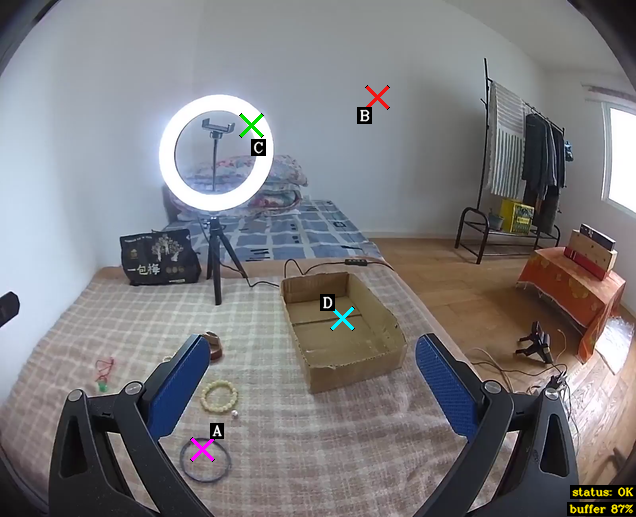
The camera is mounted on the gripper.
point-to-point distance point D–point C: 0.44 m
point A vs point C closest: point A
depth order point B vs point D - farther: point B
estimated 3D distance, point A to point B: 2.01 m
